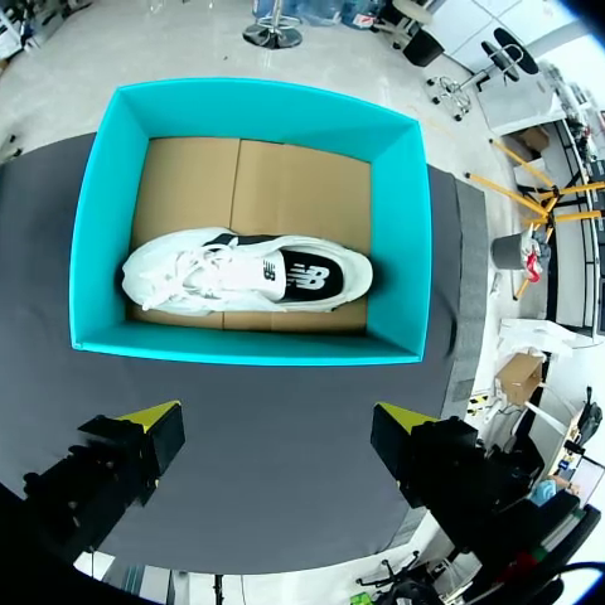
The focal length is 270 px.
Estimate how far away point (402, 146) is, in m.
0.27
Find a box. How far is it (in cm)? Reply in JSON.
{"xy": [272, 112], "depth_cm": 26.3}
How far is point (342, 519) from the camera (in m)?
0.44
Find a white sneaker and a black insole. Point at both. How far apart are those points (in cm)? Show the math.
White sneaker: pixel (197, 271), depth ≈ 26.5 cm
Black insole: pixel (314, 276), depth ≈ 31.8 cm
Gap in the image plane ≈ 12.8 cm
Depth gap = 31.8 - 26.5 = 5.3 cm
Straight-line distance = √(gap in the image plane² + depth gap²) = √(12.8² + 5.3²) = 13.9 cm
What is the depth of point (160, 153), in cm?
31.5
